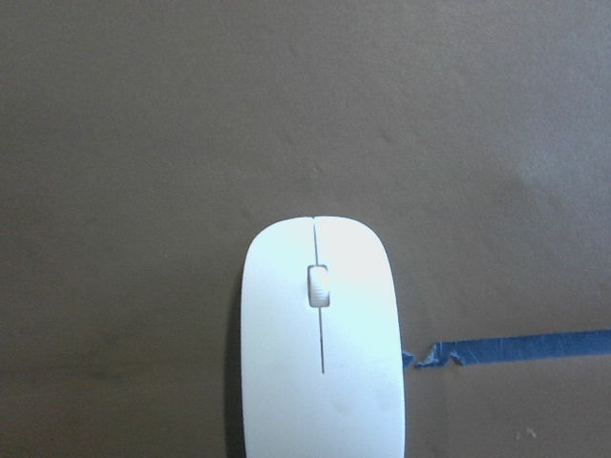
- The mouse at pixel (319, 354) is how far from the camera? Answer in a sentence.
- The mouse at pixel (319, 354) is at a depth of 151 mm.
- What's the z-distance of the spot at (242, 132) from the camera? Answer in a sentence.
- Judging by eye, the spot at (242, 132) is 184 mm from the camera.
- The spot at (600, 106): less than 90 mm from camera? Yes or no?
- no
